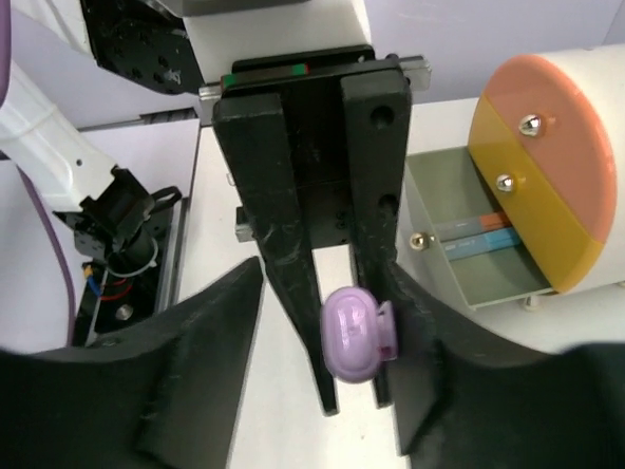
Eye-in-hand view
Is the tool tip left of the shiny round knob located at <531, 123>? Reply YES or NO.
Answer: YES.
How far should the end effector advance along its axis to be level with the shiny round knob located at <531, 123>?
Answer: 21.6 cm.
